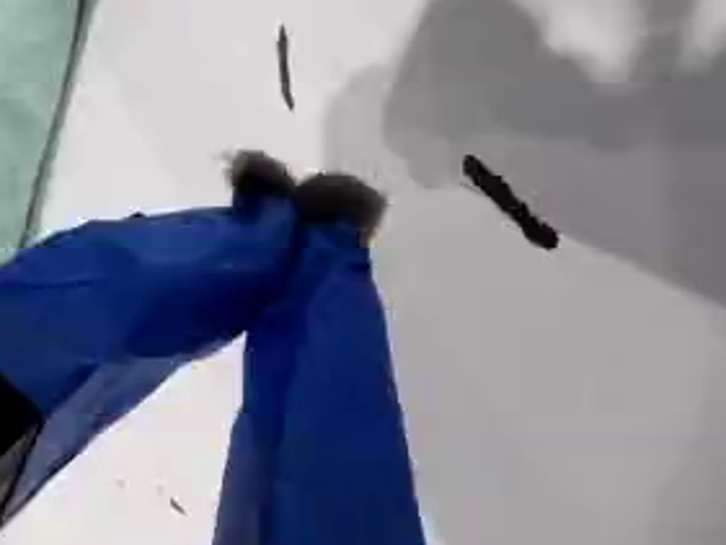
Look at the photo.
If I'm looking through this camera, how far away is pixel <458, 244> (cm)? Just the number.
17.4
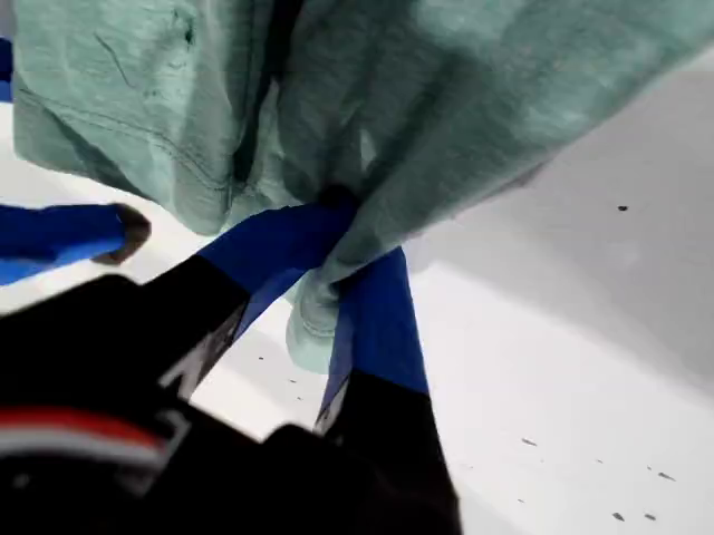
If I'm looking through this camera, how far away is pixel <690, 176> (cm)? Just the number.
11.6
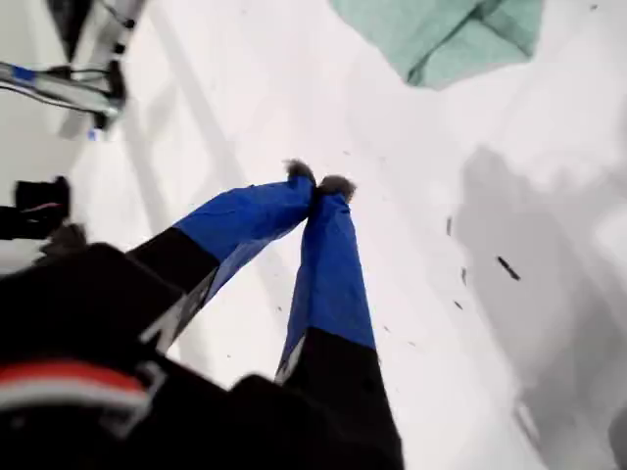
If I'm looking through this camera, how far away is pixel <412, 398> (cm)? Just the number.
30.1
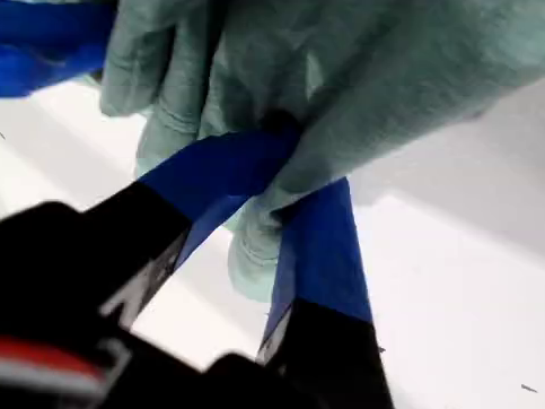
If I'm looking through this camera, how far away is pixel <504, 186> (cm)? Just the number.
14.1
